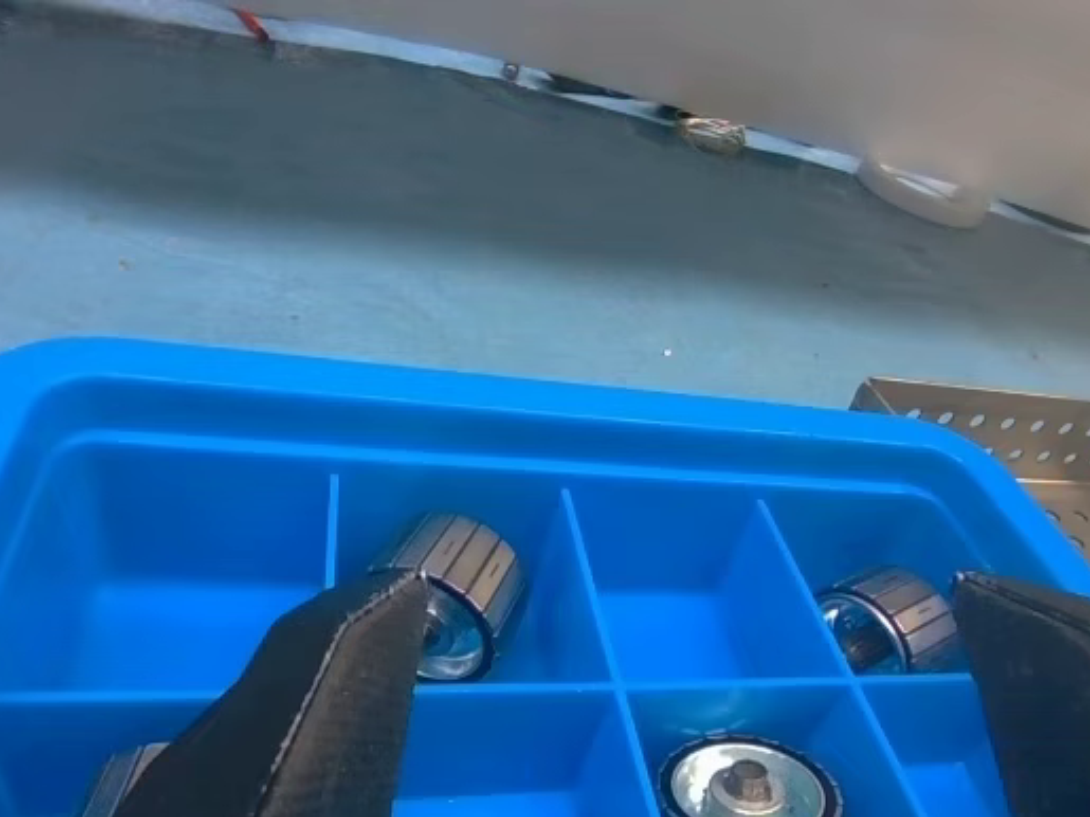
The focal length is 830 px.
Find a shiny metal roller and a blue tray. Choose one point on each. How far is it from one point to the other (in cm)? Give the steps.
Shiny metal roller: at (473, 570), depth ≈ 17.4 cm
Blue tray: at (130, 502), depth ≈ 16.3 cm
Difference in the image plane ≈ 6.8 cm
Depth difference = 17.4 - 16.3 = 1.1 cm
Straight-line distance = √(difference in the image plane² + depth difference²) = √(6.8² + 1.1²) = 6.9 cm
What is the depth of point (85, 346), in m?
0.159
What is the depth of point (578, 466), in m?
0.192
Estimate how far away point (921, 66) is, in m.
0.534
